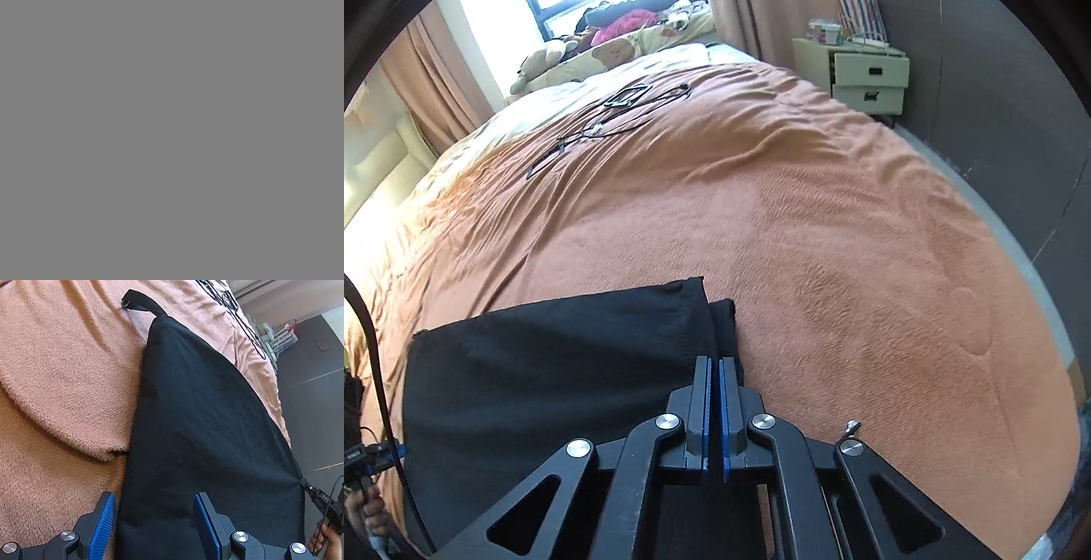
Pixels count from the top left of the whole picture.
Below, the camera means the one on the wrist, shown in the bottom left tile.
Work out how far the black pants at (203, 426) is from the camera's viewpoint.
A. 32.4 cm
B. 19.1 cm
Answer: B
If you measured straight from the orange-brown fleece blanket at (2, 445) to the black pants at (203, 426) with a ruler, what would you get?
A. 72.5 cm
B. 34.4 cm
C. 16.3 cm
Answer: C
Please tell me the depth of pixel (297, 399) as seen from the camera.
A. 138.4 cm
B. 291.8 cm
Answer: A
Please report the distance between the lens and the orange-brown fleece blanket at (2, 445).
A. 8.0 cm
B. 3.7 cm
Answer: A
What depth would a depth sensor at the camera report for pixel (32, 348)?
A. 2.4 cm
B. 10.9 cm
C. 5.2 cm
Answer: B
